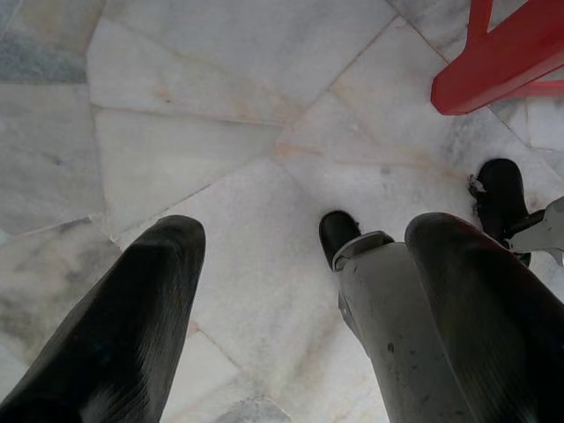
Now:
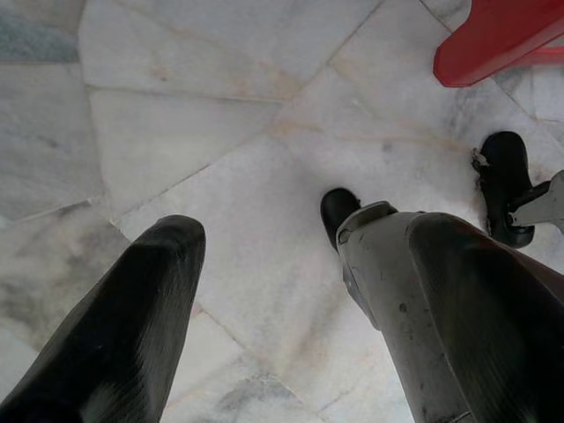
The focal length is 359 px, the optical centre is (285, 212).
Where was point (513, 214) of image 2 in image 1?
[509, 240]
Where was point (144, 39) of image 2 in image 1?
[151, 62]
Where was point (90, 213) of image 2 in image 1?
[90, 230]
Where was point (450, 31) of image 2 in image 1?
[447, 61]
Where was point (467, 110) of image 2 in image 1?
[464, 137]
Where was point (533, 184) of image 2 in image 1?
[529, 211]
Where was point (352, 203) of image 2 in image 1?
[350, 226]
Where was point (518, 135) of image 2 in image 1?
[514, 162]
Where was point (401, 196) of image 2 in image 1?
[399, 221]
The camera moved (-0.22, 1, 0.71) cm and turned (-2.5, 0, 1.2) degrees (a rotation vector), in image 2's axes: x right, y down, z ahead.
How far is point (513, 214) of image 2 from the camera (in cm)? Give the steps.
Same point in image 1: (509, 240)
Lens distortion: small
Corrected for the turn = (509, 240) rotated by (2.5, 0, -1.2) degrees = (509, 220)
Disparity in y = 220 - 214 = 6 px, too small to triangulate
Estimated depth: about 55.2 cm
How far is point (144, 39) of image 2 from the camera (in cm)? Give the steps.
Same point in image 1: (151, 62)
Lens distortion: small
Corrected for the turn = (151, 62) rotated by (2.5, 0, -1.2) degrees = (145, 46)
Disparity in y = 46 - 39 = 7 px, too small to triangulate
Estimated depth: about 59.1 cm
